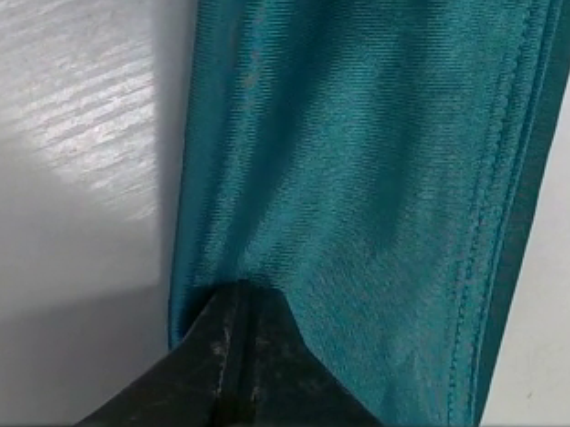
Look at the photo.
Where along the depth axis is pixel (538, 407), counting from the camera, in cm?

I'd estimate 24.8 cm.

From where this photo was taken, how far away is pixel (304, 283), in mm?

Depth: 160 mm.

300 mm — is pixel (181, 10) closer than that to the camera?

yes

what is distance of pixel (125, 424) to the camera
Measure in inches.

It's 3.0 in away.

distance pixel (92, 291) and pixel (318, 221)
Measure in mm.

51 mm or so.

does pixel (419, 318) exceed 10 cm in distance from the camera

yes

